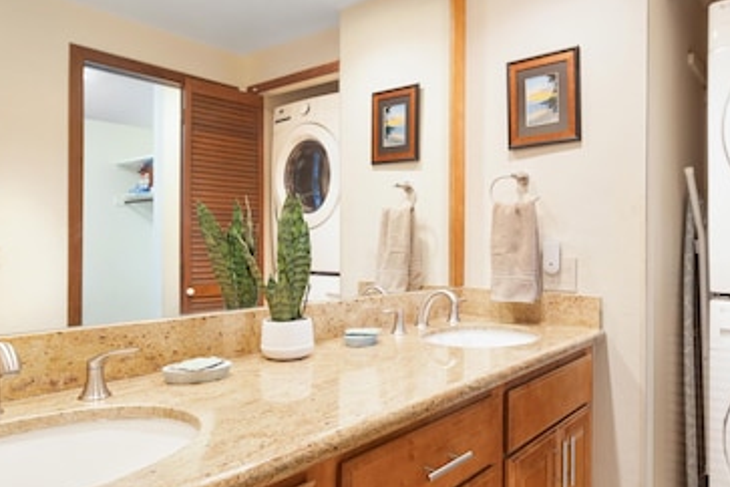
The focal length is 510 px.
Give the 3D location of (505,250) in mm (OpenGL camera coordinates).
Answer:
(515, -26, -1762)

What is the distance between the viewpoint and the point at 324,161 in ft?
5.21

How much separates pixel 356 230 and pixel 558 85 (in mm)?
875

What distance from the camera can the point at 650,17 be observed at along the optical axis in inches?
61.2

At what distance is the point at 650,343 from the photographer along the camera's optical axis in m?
1.56

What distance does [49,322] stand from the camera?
105 centimetres

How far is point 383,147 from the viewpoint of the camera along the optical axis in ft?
5.92

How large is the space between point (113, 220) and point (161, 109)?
0.27 metres

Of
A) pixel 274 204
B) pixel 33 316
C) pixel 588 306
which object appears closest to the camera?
pixel 33 316

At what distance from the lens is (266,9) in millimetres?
1420

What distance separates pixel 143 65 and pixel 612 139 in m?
1.37

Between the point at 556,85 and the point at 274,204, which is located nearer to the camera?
the point at 274,204

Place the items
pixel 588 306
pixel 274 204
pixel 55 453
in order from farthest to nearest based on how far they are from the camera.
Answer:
pixel 588 306, pixel 274 204, pixel 55 453

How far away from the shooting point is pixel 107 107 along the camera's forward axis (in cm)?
112

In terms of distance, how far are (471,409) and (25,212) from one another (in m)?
0.93

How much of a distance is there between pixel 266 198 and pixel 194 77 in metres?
0.33

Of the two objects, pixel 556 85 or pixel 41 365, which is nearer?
pixel 41 365

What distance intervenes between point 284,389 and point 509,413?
535mm

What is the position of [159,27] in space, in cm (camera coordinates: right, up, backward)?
(-44, 48, -120)

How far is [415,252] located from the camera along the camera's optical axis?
74.1 inches

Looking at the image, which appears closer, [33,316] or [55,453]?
[55,453]

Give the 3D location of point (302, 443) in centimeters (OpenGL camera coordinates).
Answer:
(-8, -28, -72)

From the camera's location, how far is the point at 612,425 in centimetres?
160
